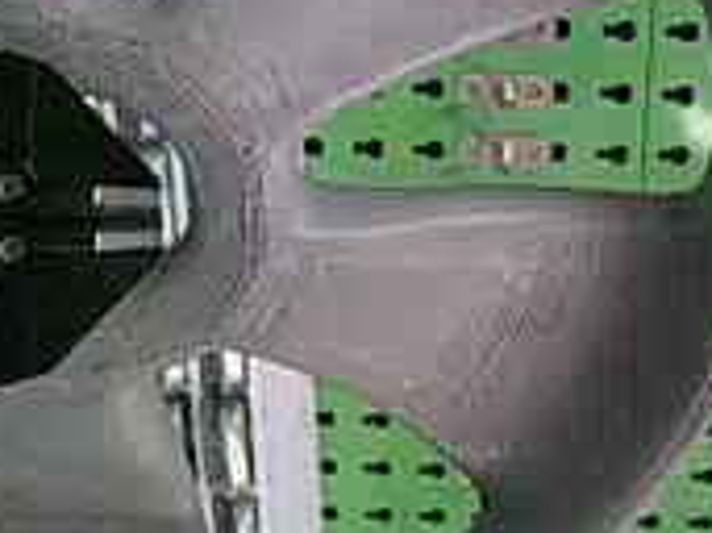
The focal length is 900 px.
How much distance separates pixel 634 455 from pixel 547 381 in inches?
1.15

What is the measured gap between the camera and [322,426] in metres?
0.837

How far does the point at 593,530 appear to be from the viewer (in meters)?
0.226

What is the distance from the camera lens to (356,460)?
2.766 ft

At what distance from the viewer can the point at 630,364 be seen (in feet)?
0.727

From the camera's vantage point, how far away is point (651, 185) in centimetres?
70.6

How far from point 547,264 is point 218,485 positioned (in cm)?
51.1

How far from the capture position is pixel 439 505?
0.846m

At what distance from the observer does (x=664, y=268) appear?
0.697 ft

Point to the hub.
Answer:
(226, 206)

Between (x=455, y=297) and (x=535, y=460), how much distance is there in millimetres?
51

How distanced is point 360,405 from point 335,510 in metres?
0.112

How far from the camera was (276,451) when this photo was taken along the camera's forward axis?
2.328 ft

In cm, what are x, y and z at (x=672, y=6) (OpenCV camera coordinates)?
(24.4, -20.2, 65.6)

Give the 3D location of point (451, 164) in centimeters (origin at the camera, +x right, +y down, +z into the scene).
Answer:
(8.0, -8.4, 73.2)
